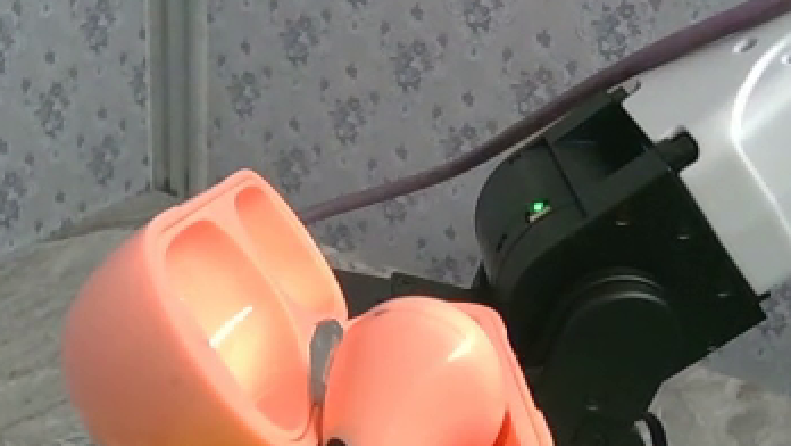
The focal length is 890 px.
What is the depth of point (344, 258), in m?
0.770
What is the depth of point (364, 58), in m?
0.742
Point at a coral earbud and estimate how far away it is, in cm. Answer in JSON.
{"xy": [412, 413], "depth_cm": 6.6}
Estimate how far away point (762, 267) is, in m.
0.233
